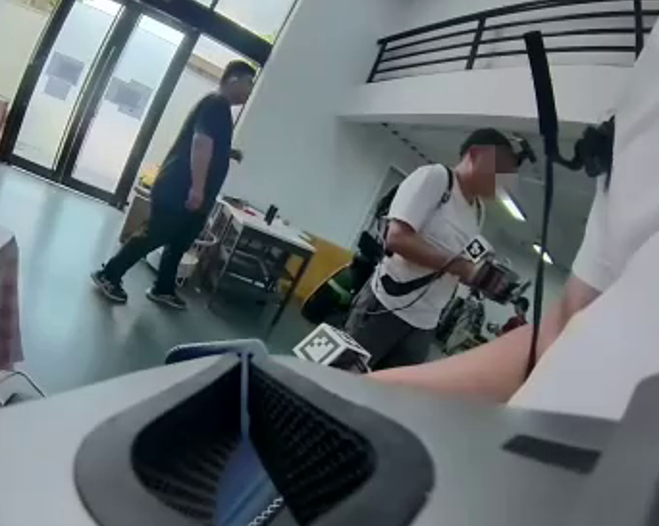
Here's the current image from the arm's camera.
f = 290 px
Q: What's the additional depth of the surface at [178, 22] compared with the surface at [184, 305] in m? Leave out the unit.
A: 0.36
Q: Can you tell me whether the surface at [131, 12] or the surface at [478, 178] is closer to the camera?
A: surface at [478, 178]
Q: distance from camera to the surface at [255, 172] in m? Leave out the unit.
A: 3.46
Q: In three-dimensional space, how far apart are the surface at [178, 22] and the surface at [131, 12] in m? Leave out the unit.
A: 0.59
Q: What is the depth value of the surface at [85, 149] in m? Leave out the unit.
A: 2.45
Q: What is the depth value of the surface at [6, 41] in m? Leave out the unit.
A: 1.34
